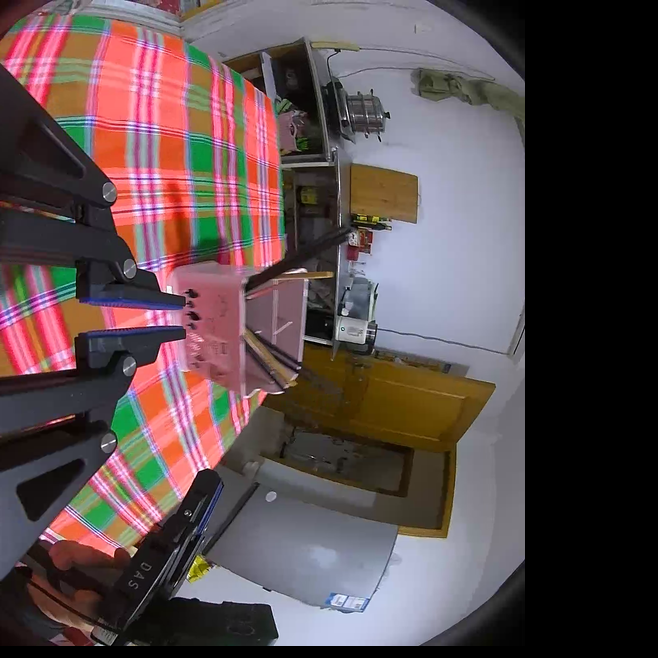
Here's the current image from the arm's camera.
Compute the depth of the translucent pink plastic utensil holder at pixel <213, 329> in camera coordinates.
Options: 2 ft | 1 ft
1 ft
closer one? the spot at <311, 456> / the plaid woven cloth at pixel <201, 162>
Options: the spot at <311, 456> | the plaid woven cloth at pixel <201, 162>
the plaid woven cloth at pixel <201, 162>
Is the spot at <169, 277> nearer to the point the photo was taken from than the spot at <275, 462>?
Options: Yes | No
Yes
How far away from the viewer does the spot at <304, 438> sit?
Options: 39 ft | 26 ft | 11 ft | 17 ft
11 ft
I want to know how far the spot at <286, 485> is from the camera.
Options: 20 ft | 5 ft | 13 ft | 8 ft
8 ft
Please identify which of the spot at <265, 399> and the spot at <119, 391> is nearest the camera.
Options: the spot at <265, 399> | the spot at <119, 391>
the spot at <119, 391>
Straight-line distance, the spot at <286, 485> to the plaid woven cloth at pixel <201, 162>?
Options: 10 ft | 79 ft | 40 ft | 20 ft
10 ft
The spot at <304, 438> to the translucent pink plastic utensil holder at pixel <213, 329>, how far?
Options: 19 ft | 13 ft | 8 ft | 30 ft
13 ft
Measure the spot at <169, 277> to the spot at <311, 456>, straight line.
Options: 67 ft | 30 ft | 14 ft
14 ft
